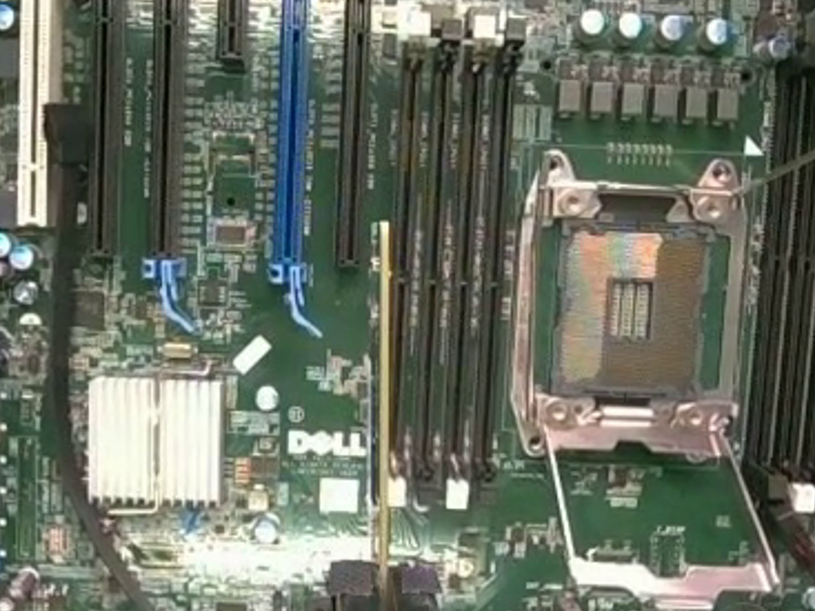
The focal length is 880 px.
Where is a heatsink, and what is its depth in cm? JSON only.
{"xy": [156, 425], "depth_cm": 29.2}
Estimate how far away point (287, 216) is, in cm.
28.6
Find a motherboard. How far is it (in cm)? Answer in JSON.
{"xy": [456, 85], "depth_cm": 28.6}
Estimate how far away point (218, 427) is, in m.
0.292
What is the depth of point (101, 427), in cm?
29.1
